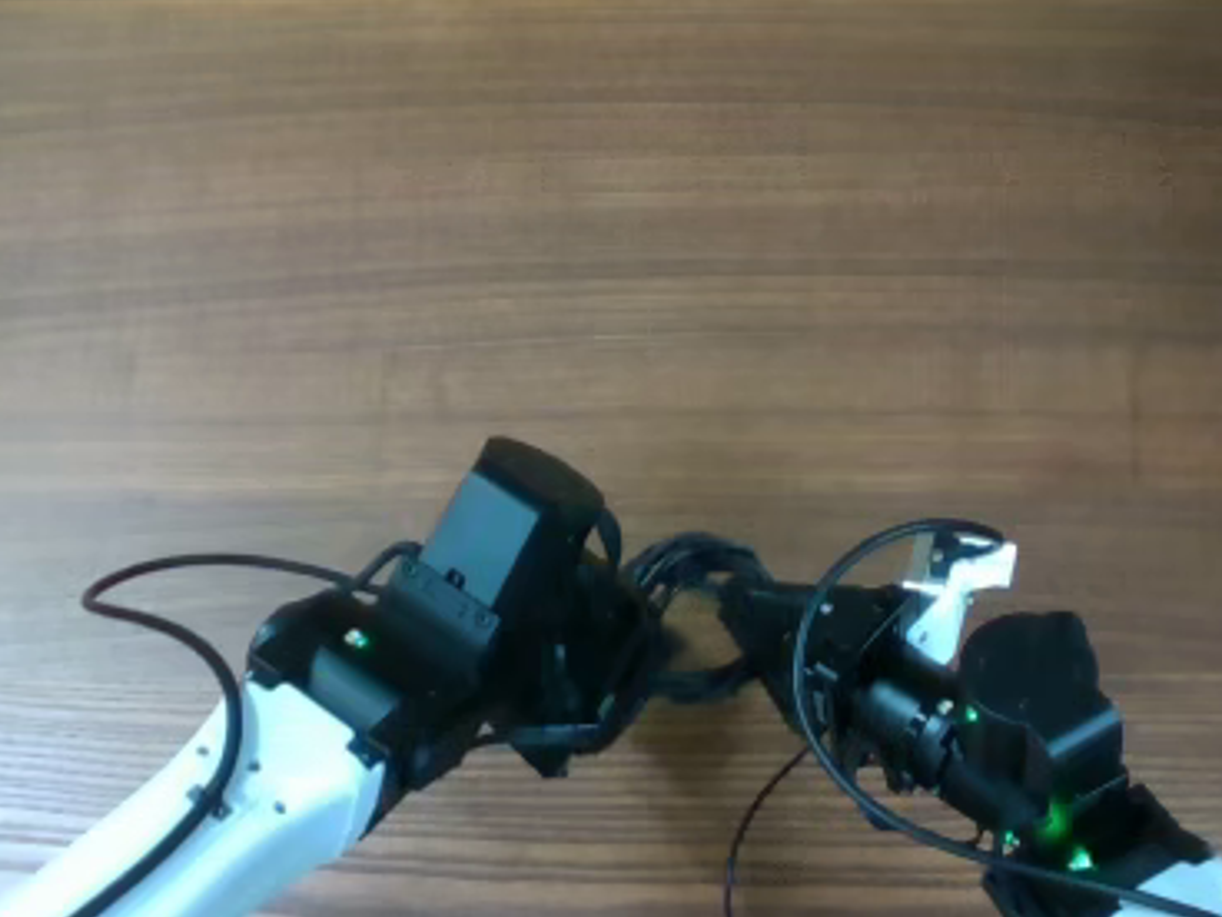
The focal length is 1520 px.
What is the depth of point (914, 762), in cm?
72.3
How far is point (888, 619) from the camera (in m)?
0.726
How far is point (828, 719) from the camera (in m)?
0.745
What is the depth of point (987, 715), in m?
0.638
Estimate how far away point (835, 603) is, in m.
0.770
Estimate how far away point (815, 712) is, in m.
0.746
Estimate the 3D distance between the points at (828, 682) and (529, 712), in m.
0.143
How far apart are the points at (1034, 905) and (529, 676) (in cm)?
24.2
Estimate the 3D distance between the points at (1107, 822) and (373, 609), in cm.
34.6
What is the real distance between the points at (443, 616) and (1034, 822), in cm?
26.9
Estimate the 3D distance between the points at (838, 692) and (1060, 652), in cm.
11.6
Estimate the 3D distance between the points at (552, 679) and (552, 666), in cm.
0.6
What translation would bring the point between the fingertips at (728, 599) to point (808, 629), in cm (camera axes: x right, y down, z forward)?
4.1, 1.6, -1.1
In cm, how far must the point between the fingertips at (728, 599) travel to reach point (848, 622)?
7.9
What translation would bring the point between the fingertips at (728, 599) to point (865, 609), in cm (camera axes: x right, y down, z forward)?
6.3, 0.4, -5.3
